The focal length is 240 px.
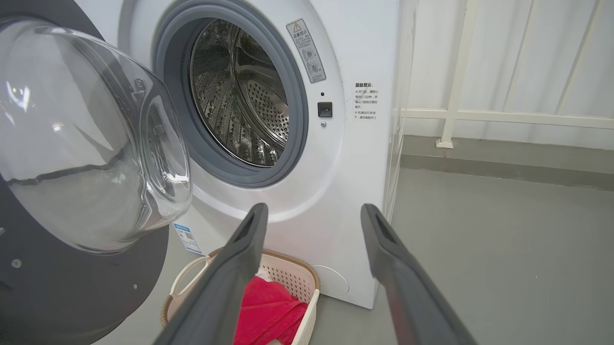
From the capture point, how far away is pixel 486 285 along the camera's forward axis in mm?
587

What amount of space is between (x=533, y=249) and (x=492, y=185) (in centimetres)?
36.7

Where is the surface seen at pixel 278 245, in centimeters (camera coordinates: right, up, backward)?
(-6.2, -12.5, -54.8)

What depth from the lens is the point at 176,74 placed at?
48.5 centimetres

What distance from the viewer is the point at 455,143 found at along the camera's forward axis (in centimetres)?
116.4

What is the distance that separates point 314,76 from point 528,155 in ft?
3.812

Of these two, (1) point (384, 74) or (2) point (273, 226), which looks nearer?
(1) point (384, 74)

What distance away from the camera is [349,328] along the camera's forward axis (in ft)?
1.745

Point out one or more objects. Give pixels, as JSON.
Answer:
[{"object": "basket", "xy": [312, 297]}]

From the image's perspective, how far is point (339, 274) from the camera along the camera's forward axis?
0.516 metres

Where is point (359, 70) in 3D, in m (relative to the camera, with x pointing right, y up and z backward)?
(0.068, 0.154, -0.295)

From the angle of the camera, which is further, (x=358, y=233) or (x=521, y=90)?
(x=521, y=90)

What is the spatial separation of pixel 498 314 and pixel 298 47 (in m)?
0.693

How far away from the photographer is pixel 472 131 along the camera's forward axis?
1.183 m

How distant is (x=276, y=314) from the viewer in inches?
18.03

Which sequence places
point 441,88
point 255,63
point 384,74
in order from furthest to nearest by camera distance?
point 441,88 > point 255,63 > point 384,74

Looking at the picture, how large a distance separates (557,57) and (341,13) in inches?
47.42

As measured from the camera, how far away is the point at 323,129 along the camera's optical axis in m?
0.377
